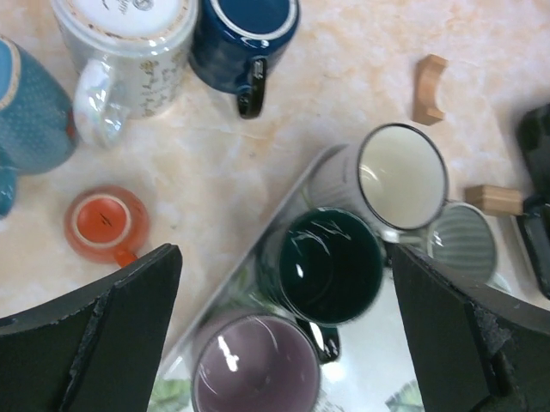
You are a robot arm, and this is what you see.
Prompt: If you reflected this image in a mirror held along its bottom edge, would the reflection show the green mug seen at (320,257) to the left or right of the orange cup?
1. left
2. right
Response: 2

Prompt: If the green mug were turned to face away from the orange cup, which way would it face in the image, right or left?
1. left
2. right
Response: 2

